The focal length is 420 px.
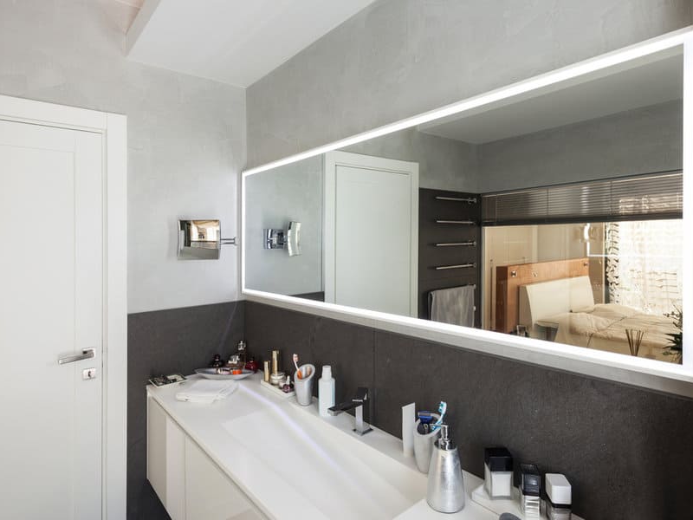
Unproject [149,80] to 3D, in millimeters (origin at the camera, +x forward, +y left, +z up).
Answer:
(1977, 929, 848)

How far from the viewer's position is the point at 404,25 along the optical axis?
1310 millimetres

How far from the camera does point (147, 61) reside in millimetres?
1939

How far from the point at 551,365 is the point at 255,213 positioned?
1597 millimetres

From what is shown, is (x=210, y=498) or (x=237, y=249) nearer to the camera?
(x=210, y=498)

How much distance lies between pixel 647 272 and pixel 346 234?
98 cm

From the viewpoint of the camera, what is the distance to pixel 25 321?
5.63 feet

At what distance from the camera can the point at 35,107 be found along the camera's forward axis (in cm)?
170

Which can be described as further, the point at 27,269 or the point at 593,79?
the point at 27,269

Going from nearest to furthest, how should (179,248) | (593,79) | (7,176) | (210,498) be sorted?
1. (593,79)
2. (210,498)
3. (7,176)
4. (179,248)

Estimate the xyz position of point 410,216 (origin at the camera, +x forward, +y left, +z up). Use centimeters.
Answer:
(133, -20, 14)

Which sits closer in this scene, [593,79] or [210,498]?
[593,79]

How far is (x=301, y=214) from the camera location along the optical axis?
1.87m

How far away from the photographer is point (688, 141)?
75 cm

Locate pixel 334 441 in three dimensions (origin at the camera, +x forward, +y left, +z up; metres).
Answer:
(1.45, 0.04, -0.63)

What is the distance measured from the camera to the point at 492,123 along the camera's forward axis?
1069 millimetres

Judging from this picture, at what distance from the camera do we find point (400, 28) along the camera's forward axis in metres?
1.32

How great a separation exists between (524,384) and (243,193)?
1.68 m

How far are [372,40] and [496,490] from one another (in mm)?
1397

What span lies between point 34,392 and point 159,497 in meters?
0.70

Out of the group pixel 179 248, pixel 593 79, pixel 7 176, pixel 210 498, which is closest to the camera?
pixel 593 79

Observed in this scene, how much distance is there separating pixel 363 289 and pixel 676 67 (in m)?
1.02

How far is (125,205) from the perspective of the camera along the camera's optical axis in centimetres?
191
